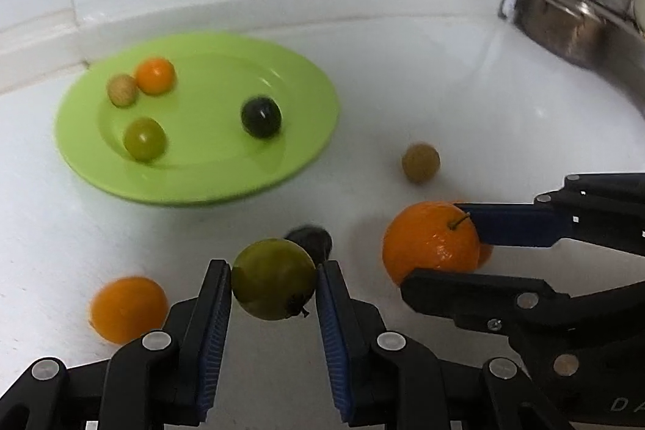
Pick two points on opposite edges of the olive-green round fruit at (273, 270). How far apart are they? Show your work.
Physical size ≈ 2.7 cm
Opposite edges: (273, 239), (273, 319)
Size in pixels = 319 − 239 = 80 px
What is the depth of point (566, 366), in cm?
6.4
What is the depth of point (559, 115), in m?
0.35
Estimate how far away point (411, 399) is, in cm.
6.0
